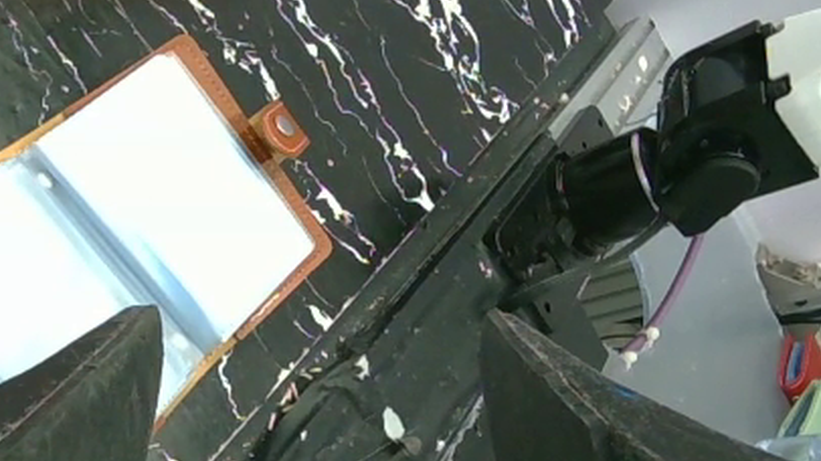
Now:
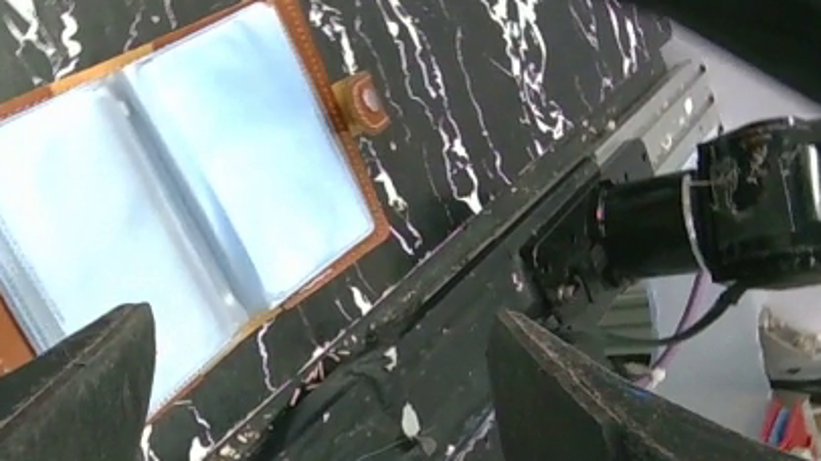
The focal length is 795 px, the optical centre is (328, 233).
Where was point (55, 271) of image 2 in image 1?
out of view
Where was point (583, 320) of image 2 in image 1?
[558, 294]
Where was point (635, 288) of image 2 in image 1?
[612, 253]
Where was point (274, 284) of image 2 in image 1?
[221, 318]
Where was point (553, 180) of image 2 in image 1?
[510, 163]
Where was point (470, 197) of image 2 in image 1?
[420, 196]
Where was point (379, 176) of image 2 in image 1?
[320, 194]
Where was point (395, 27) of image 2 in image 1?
[314, 48]
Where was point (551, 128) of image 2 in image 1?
[496, 113]
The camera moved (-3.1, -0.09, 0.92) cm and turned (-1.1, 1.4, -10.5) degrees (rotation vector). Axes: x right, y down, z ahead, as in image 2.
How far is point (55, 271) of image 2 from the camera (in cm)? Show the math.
Match in image 1: out of view, so can't triangulate
Estimated depth ≈ 22.5 cm
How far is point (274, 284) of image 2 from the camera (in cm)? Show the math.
Match in image 1: (221, 318)
Lens distortion: small
With the camera's turn undone = (221, 318) rotated by (1.1, -1.4, 10.5) degrees = (189, 280)
Parallax in x = 189 - 274 = -85 px
Pixels from centre = 189 - 328 = -139 px
Depth = (focal length * move right - pixels from centre * move ahead) / parallax = (795 * (-3.1) - (-139) * 0.92) / (-85) = (-2464.5 - (-127.88)) / (-85) = -2336.62 / (-85) = 27.5 cm
